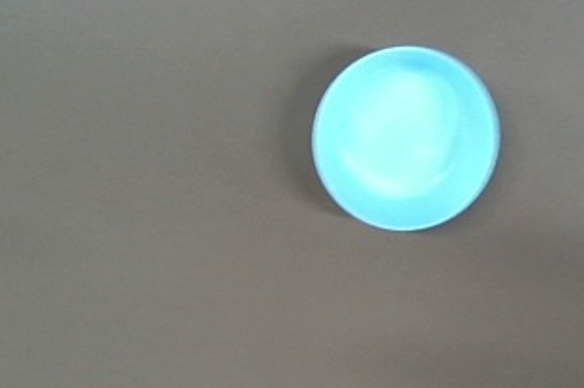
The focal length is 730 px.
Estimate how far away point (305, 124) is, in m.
0.51
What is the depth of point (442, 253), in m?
0.55
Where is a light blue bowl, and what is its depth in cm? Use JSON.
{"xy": [404, 139], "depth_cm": 51.3}
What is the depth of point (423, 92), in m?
0.50
